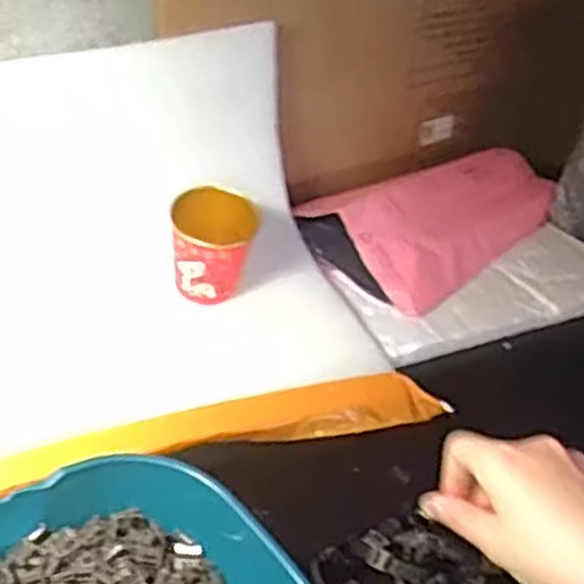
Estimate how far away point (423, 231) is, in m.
0.759
